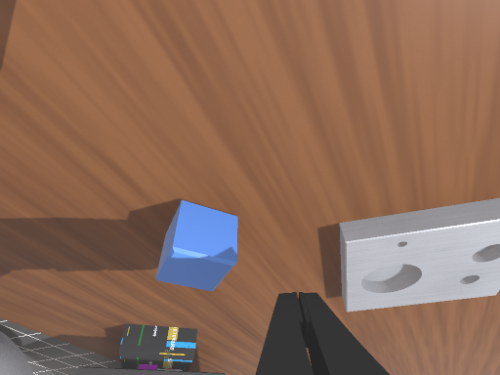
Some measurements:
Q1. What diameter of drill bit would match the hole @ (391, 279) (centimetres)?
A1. 2.9

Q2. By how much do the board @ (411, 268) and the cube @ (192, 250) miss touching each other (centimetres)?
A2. 4.7

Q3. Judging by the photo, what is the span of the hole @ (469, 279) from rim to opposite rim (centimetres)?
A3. 0.9

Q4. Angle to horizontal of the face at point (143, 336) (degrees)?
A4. 90

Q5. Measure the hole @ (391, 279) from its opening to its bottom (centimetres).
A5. 0.7

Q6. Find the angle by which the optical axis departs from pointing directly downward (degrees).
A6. 44

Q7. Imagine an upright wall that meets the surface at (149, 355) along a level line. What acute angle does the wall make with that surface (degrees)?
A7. 88

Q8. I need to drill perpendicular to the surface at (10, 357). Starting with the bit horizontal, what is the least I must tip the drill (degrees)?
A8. 38

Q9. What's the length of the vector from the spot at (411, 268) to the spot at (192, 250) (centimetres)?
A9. 11.8

